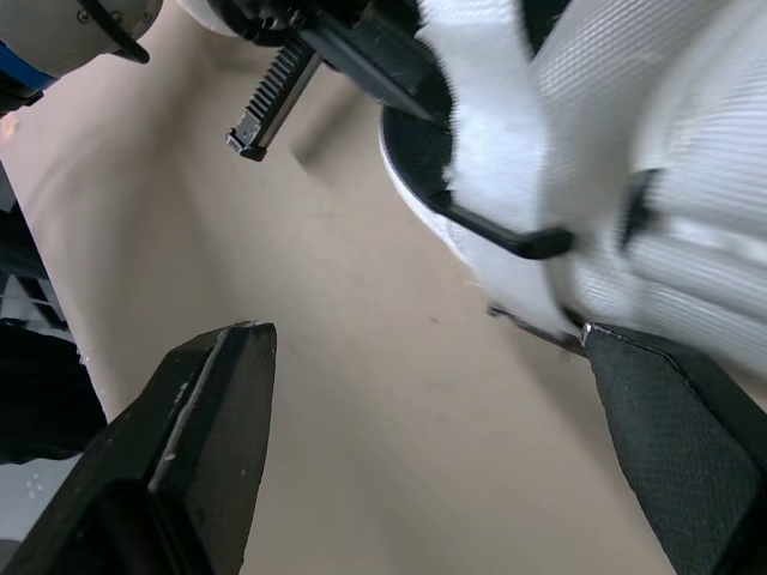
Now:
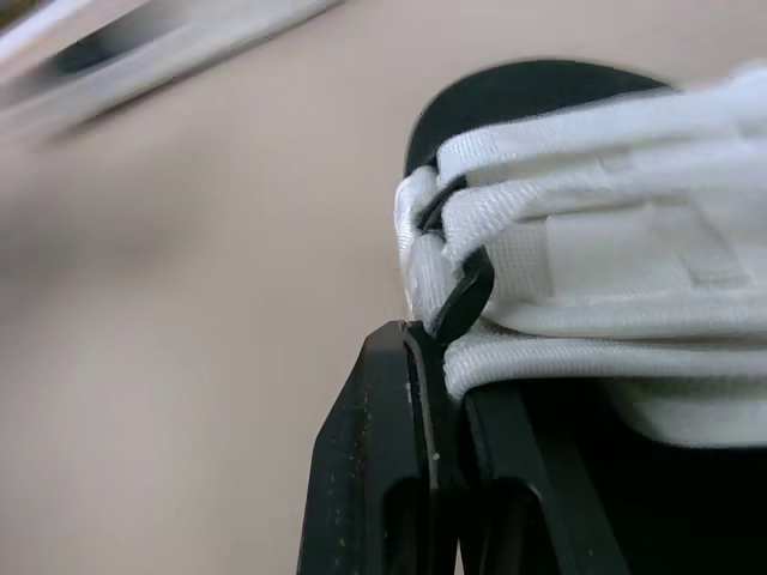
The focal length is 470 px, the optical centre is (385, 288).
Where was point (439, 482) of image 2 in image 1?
on the gripper
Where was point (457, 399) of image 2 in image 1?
on the gripper
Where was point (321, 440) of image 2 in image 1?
on the gripper
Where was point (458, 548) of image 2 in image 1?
on the gripper
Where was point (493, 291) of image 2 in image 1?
moved
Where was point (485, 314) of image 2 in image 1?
moved
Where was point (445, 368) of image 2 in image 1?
moved
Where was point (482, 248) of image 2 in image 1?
moved
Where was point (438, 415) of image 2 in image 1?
on the gripper
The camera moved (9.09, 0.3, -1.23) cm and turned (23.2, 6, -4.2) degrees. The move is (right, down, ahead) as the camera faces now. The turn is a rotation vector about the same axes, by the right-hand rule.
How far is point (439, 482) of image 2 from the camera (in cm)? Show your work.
In image 1: it moves with the camera, so can't triangulate
Depth by eye ≈ 5.6 cm
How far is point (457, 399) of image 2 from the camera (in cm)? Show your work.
In image 1: it moves with the camera, so can't triangulate
Depth by eye ≈ 6.4 cm
